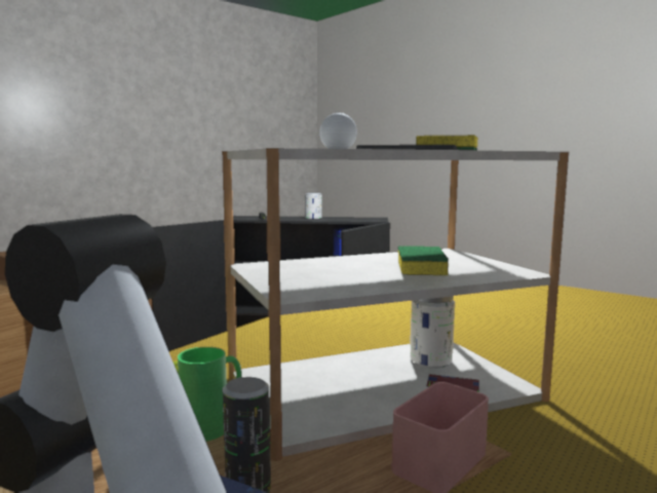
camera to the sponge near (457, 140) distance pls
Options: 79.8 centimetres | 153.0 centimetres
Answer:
79.8 centimetres
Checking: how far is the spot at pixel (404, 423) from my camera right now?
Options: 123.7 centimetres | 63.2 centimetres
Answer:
63.2 centimetres
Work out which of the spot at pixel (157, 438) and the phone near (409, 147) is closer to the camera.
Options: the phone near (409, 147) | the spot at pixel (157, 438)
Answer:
the spot at pixel (157, 438)
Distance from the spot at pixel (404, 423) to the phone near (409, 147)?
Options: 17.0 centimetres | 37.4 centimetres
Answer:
37.4 centimetres
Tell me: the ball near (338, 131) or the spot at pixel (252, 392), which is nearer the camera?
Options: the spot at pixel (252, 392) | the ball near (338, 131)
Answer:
the spot at pixel (252, 392)
